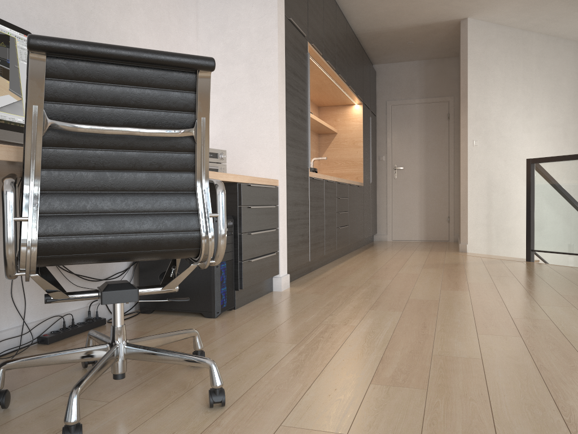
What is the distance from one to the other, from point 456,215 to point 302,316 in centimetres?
535

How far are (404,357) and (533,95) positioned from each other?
5.50m

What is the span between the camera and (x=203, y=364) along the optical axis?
1.44m

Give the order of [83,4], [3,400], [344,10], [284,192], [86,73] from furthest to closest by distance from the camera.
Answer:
[344,10]
[284,192]
[83,4]
[3,400]
[86,73]

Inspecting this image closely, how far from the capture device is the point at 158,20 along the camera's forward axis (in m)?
3.06

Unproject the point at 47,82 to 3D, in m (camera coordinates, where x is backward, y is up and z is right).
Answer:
(-1.24, 0.33, -0.60)

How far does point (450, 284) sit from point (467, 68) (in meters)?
3.22

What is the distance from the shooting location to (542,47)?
6.33 m

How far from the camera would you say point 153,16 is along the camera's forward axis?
3.00m

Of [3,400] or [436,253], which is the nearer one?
[3,400]

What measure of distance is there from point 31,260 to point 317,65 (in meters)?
3.84

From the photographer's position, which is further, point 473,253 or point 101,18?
point 473,253

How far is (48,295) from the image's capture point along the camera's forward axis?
1.45 m

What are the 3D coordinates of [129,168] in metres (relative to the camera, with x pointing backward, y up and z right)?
(-1.39, 0.14, -0.44)

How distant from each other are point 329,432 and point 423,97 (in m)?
6.86

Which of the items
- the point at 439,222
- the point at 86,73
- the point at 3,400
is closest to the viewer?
the point at 86,73

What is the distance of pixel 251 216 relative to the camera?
9.52ft

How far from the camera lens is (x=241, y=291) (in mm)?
2876

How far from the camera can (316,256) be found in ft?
14.1

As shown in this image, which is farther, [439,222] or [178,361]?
[439,222]

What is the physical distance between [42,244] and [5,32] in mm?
1042

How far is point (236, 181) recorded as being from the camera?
2699 mm

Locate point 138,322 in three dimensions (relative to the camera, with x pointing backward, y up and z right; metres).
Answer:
(-2.52, -0.53, -0.76)
